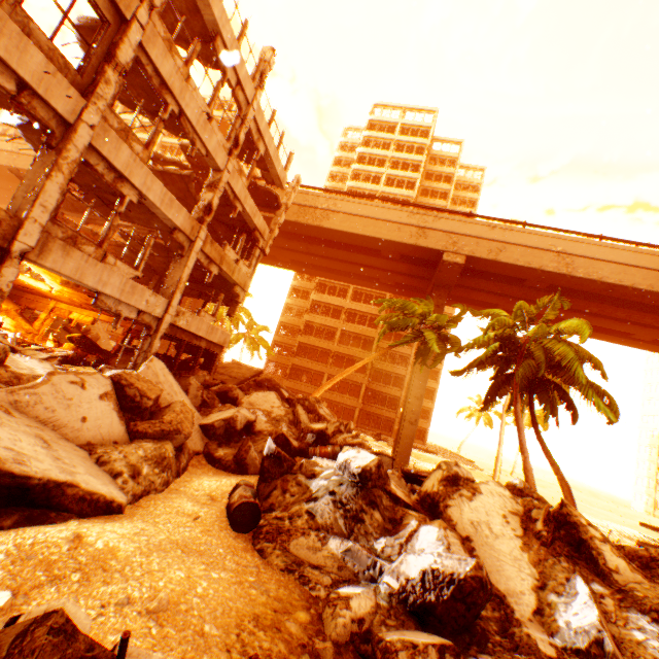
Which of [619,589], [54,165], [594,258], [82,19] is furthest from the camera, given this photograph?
[594,258]

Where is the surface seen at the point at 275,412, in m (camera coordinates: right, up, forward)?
(-2.01, -3.08, 12.23)

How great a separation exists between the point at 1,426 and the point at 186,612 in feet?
11.5

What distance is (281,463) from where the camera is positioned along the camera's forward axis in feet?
23.1

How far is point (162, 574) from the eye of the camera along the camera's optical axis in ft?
11.4

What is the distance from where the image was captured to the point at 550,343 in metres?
17.5

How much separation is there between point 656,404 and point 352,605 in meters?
87.1

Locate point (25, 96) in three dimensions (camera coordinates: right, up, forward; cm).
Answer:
(-583, 447, 631)

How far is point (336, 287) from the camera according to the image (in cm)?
4716

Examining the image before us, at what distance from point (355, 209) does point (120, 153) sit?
20.8 meters

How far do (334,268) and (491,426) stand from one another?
3603 centimetres

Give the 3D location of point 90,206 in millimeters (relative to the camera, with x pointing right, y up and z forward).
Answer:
(-5915, 3040, 8141)

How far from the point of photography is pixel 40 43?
636cm

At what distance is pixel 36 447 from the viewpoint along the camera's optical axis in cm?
448

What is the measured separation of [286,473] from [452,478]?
3.51 metres

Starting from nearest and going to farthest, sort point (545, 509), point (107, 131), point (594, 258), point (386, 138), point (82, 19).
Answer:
point (545, 509) < point (107, 131) < point (82, 19) < point (594, 258) < point (386, 138)

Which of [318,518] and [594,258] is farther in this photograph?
[594,258]

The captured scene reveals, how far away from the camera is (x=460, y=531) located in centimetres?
591

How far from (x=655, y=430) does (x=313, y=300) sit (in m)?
70.0

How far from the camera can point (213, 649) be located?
2.91 meters

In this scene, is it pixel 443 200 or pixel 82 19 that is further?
pixel 443 200

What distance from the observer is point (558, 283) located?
2536 centimetres
